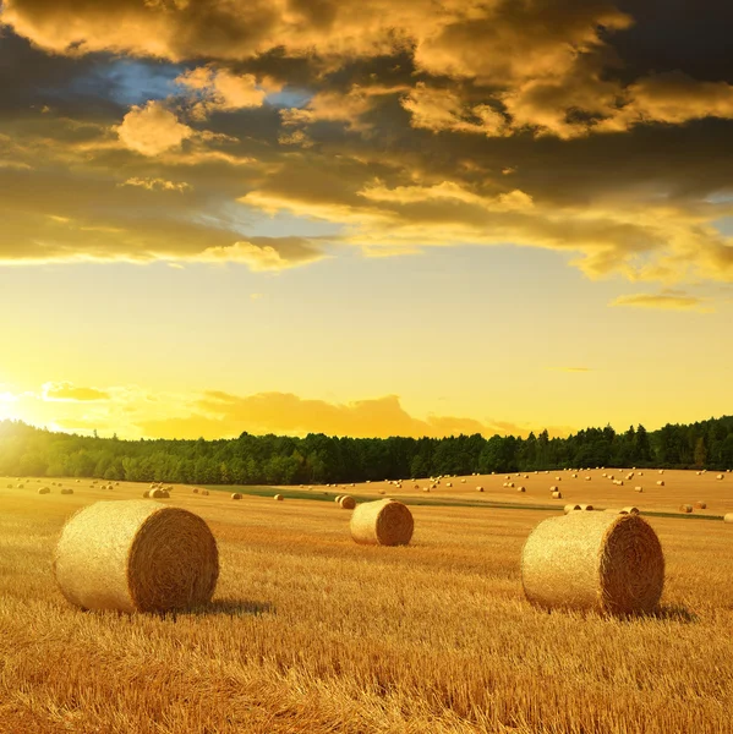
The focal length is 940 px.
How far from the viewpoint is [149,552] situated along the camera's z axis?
44.6 ft

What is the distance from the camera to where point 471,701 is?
8.07m

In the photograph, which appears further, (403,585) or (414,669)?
(403,585)

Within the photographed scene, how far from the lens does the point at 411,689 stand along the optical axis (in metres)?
8.47

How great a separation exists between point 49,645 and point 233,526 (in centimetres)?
2087

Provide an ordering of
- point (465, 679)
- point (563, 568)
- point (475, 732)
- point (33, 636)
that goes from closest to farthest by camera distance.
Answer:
point (475, 732)
point (465, 679)
point (33, 636)
point (563, 568)

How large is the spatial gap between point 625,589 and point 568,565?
921 mm

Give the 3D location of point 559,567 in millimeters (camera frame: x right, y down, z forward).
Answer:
(2947, 3049, 14250)

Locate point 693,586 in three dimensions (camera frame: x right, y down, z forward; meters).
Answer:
(6.01, 4.04, 17.20)

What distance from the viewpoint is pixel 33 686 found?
8.76 metres

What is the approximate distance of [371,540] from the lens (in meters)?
26.0

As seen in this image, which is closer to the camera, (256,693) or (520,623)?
(256,693)

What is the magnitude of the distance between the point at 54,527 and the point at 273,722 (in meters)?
21.6

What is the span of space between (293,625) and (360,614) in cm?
139

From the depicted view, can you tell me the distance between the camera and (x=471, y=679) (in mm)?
8688

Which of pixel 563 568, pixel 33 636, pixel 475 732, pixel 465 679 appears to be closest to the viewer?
pixel 475 732

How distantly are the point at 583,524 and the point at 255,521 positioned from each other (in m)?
21.9

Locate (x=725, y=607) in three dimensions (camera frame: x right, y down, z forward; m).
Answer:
(5.62, 3.77, 14.66)

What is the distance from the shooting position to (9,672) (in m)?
9.20

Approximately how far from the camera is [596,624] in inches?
496

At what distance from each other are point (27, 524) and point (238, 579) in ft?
48.2

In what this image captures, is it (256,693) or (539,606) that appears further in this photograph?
(539,606)

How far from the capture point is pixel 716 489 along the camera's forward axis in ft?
233
